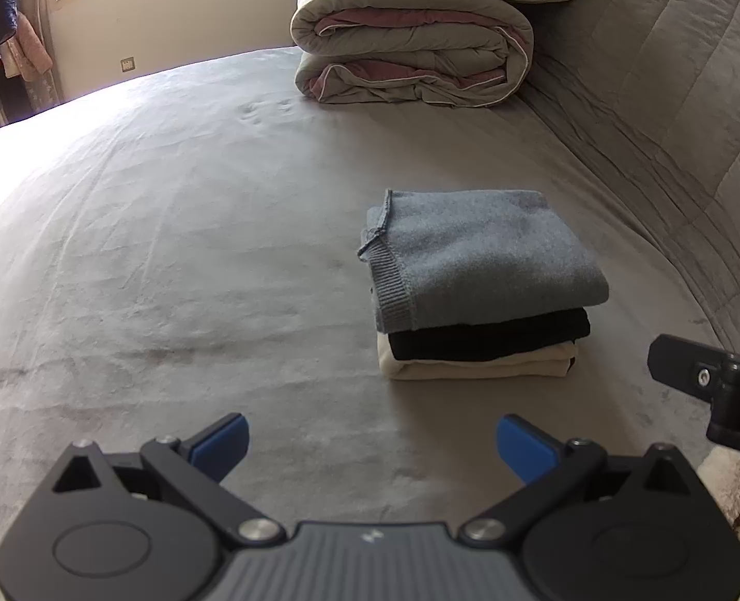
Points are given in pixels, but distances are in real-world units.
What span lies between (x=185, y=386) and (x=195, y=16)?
2176mm

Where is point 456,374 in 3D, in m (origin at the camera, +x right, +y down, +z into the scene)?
(0.078, 0.066, 0.338)

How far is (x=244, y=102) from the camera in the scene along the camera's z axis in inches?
29.12

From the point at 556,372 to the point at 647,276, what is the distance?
23.8cm

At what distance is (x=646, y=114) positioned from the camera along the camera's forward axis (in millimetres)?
491

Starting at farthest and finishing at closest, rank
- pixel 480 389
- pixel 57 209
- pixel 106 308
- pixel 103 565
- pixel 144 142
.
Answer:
pixel 144 142, pixel 57 209, pixel 106 308, pixel 480 389, pixel 103 565

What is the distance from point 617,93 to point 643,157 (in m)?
0.148

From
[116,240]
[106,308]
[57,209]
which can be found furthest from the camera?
[57,209]

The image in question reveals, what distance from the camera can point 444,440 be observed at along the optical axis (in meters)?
0.314

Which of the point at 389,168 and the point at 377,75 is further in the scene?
the point at 377,75

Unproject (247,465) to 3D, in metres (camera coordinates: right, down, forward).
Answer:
(-0.103, 0.137, 0.291)

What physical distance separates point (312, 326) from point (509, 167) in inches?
16.73

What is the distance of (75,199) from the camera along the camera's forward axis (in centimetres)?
52.9

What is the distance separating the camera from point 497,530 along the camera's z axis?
5.9cm

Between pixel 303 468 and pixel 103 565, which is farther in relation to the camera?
pixel 303 468

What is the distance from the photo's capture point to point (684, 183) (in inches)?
17.33

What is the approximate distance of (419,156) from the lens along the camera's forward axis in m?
0.588

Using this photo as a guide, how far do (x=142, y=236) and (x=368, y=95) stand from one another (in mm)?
513

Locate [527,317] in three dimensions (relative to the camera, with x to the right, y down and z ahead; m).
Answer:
(0.128, 0.013, 0.297)

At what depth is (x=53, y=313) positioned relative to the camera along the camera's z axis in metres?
0.379

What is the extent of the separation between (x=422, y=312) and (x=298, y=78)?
0.681 meters

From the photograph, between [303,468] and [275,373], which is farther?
[275,373]

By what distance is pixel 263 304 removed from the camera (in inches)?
15.66
